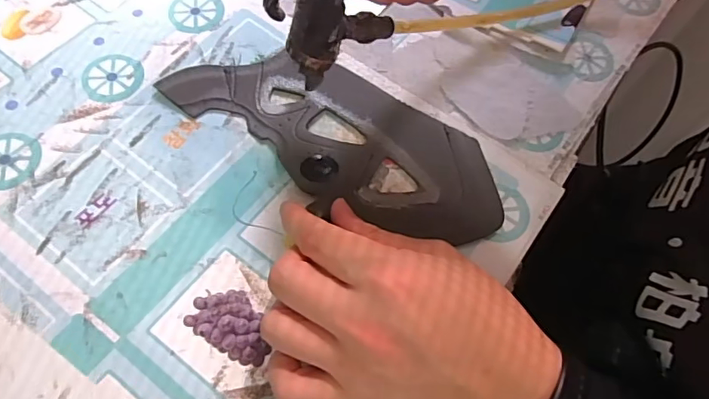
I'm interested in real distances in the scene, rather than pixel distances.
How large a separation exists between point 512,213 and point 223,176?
7.24 inches

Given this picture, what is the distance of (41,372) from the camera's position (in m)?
0.242

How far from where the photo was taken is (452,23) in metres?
0.346

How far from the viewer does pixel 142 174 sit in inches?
12.39

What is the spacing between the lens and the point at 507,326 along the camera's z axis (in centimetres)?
23.7

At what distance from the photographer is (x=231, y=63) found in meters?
0.354

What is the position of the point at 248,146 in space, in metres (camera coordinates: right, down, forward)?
(-0.069, -0.035, 0.328)

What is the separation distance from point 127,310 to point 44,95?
6.48 inches

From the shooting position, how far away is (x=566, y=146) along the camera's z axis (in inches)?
13.56

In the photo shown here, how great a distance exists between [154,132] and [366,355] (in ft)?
0.669

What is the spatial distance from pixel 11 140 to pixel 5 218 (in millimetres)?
55

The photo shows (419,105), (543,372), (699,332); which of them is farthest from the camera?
(419,105)

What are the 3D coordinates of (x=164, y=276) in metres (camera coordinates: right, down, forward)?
(-0.109, 0.044, 0.287)

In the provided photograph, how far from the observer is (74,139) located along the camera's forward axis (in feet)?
1.059

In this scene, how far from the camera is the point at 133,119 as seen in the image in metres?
0.332

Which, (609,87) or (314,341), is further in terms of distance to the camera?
(609,87)

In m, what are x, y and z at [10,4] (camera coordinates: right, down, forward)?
(-0.251, -0.142, 0.367)

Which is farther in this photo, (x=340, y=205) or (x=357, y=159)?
(x=357, y=159)

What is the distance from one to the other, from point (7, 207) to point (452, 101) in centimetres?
28.9

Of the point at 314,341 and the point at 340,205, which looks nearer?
the point at 314,341

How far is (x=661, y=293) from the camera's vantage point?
30.8 centimetres

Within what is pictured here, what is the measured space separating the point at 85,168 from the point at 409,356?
23.0 cm

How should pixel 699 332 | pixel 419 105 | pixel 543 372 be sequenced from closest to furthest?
pixel 543 372 < pixel 699 332 < pixel 419 105
